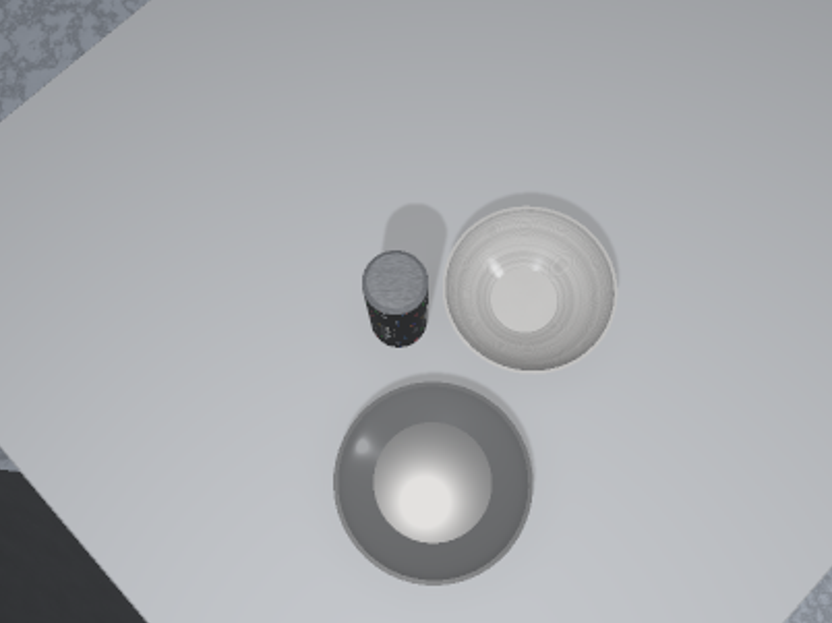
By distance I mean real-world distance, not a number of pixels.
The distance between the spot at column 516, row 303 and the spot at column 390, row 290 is 6.9 inches.
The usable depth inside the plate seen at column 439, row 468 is 0.7 inches.
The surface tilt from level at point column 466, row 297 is 38°.
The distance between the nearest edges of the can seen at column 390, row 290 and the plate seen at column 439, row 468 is 1.5 inches.
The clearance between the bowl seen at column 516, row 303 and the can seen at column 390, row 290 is 0.6 inches.
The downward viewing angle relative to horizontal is 76°.
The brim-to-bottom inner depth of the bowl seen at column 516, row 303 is 1.6 inches.
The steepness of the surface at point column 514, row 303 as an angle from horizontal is 0°.
